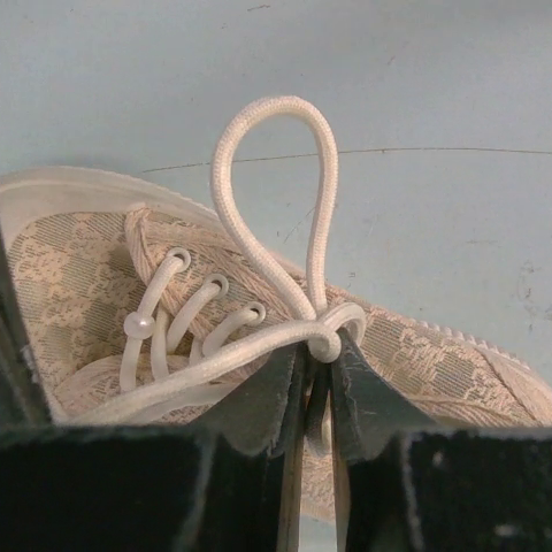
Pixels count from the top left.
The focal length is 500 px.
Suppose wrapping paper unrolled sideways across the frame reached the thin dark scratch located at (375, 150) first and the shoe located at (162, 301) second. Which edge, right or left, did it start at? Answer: right
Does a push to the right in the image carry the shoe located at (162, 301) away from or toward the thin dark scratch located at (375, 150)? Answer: toward
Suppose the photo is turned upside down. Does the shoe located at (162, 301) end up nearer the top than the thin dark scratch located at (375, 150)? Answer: yes
